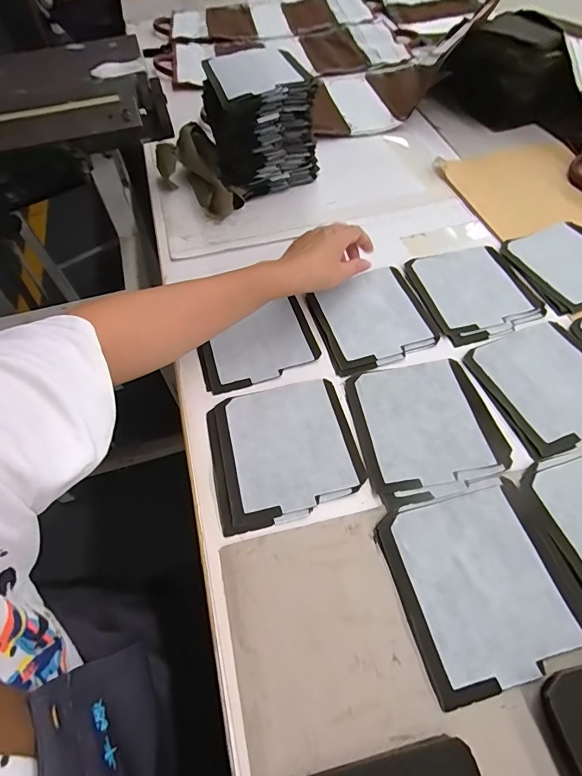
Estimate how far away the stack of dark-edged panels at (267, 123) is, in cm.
63.4
